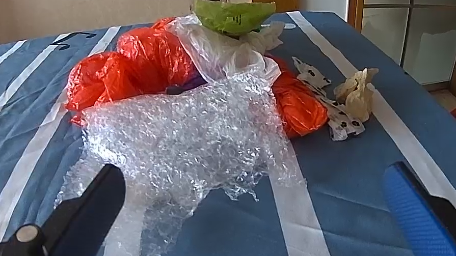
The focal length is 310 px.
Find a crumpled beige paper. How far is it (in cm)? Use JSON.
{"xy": [357, 92], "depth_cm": 32.2}
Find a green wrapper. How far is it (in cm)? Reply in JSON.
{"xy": [235, 16], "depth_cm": 32.1}
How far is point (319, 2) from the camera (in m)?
1.08
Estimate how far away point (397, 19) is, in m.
1.49
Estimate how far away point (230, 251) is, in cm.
19.0
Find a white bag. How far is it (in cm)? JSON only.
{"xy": [222, 54], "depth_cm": 33.4}
